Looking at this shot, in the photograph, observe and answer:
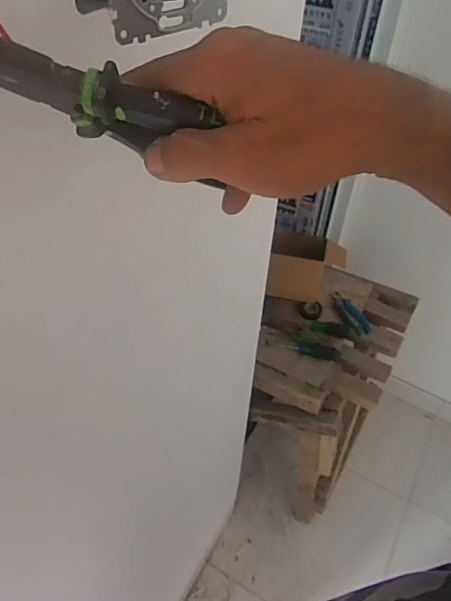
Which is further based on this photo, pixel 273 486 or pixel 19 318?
pixel 273 486

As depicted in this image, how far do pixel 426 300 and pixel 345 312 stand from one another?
49.6 centimetres

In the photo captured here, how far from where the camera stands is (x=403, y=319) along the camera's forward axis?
49.80 inches

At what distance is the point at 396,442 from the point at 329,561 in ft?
1.900

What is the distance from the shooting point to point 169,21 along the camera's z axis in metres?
0.241

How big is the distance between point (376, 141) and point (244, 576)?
1.441 metres

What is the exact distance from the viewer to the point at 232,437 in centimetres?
111.5

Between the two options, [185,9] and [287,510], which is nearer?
[185,9]

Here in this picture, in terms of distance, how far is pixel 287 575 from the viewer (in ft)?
4.532

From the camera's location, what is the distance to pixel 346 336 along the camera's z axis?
4.002 ft

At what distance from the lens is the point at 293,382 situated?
1102 millimetres

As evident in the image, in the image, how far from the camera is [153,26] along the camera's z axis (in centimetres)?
23.7

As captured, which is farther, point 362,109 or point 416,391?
point 416,391

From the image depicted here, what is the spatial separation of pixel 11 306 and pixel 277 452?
112.3 centimetres

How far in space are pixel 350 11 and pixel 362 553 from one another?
1499mm

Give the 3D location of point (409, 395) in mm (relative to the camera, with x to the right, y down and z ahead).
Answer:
(706, 362, 1802)

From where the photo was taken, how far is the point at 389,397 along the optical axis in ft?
6.087

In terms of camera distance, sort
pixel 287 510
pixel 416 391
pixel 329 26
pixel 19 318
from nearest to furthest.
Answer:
1. pixel 19 318
2. pixel 329 26
3. pixel 287 510
4. pixel 416 391

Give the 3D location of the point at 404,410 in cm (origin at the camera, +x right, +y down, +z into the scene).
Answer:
(69.5, 42.9, 182.4)

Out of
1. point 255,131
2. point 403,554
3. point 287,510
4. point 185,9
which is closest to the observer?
point 255,131

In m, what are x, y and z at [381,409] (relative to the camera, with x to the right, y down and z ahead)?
(0.624, 0.433, 1.877)

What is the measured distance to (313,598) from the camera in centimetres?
131.9

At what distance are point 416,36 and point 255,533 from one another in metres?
1.430
